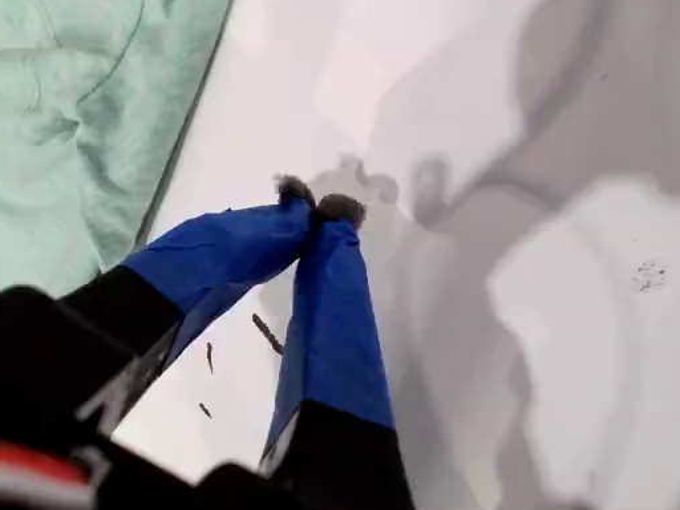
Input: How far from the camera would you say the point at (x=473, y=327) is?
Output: About 17.6 cm
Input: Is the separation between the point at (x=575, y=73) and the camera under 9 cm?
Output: No
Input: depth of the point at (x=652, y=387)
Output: About 15.5 cm
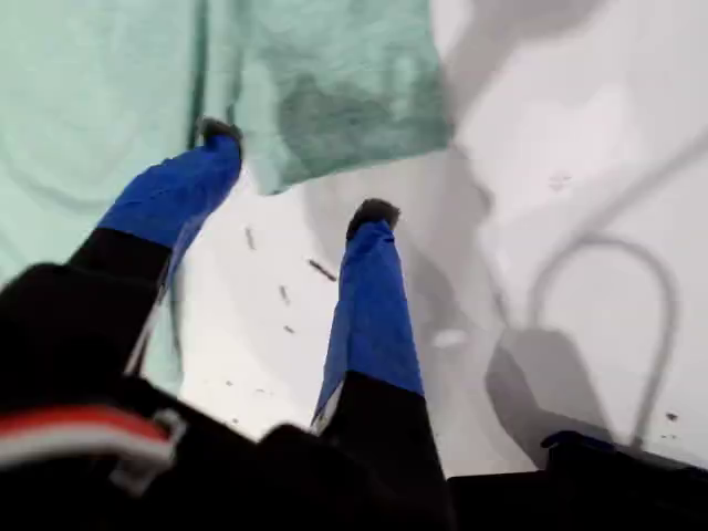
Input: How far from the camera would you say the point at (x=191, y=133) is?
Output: About 25.8 cm
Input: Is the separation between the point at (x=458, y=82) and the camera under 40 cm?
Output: Yes
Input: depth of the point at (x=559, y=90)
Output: About 18.4 cm
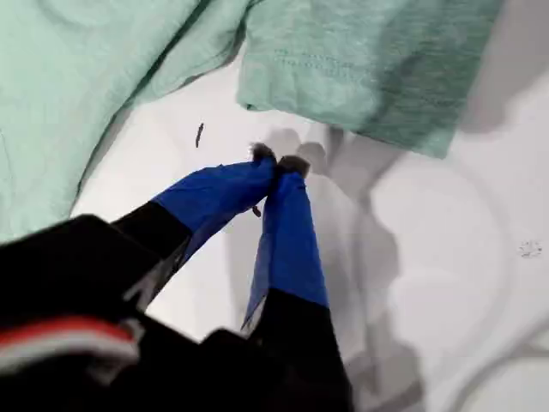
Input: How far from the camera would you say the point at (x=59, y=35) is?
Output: About 22.3 cm
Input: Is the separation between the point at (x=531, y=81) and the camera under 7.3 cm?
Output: No
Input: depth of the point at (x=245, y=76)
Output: About 18.1 cm
